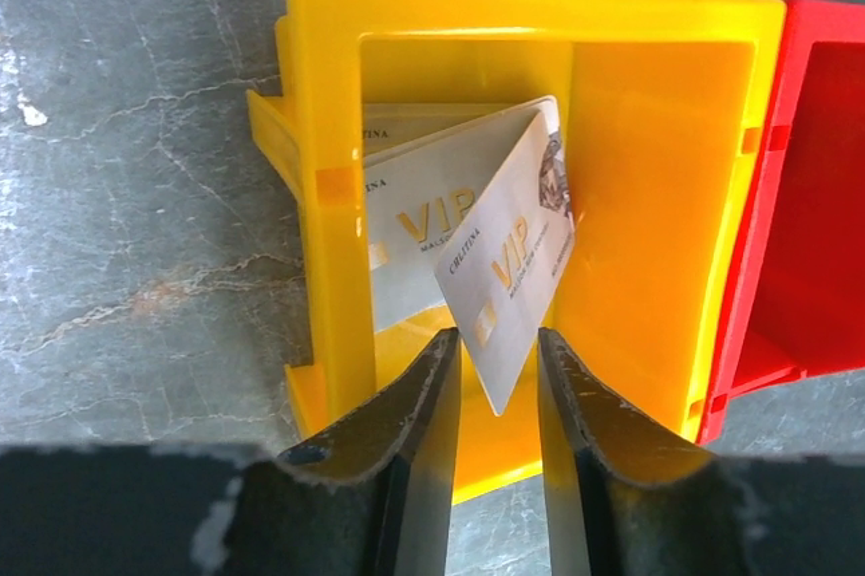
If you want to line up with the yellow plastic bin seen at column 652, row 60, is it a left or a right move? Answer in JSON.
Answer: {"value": "right"}
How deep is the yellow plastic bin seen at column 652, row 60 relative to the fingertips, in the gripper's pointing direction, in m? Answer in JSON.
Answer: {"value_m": 0.077}
